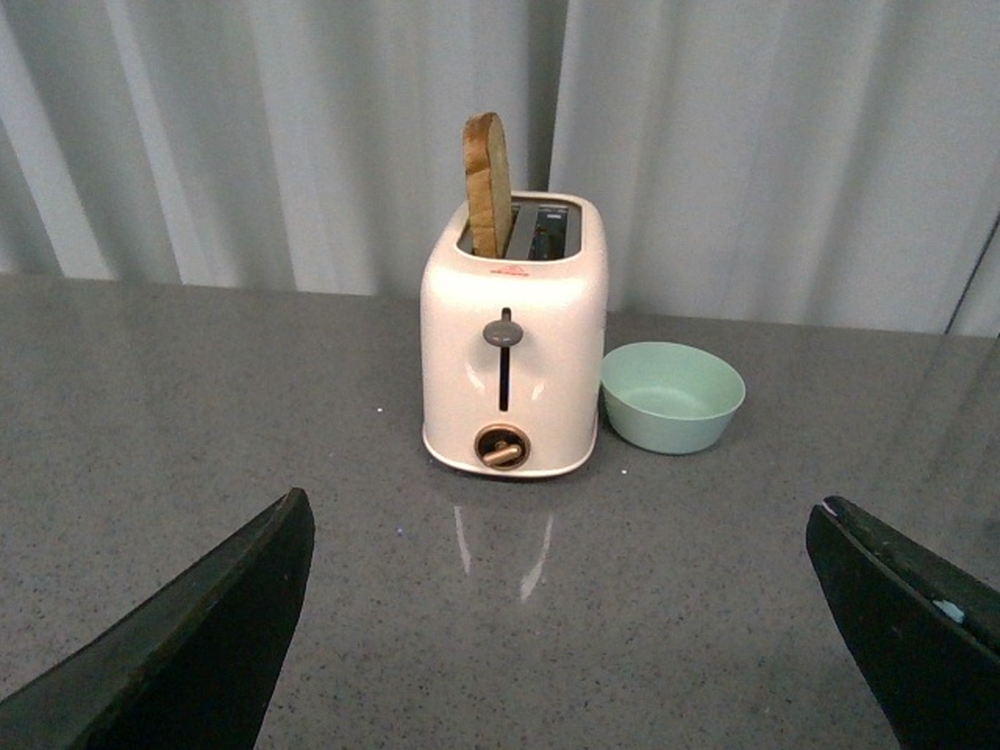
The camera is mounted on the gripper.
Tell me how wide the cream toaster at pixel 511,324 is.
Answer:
122 mm
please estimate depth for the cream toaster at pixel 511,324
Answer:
377 mm
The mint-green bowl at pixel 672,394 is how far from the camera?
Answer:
566 mm
